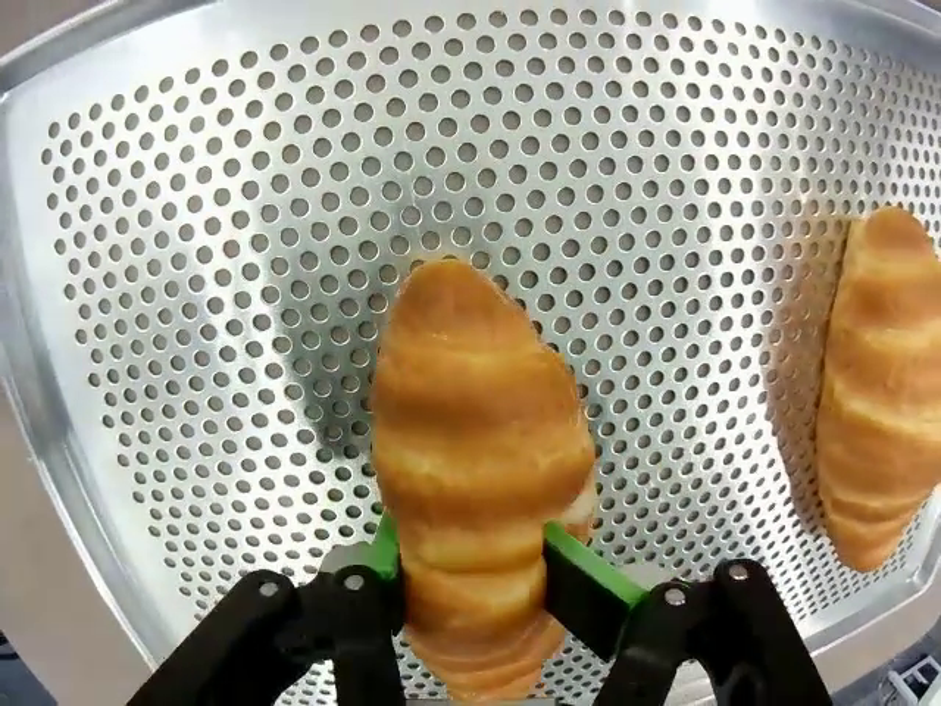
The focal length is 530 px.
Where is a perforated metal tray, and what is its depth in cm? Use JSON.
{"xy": [230, 175], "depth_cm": 12.2}
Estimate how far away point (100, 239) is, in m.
0.122
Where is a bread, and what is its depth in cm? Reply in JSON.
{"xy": [481, 440], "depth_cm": 10.4}
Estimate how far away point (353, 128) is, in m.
0.122
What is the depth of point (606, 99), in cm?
12.5
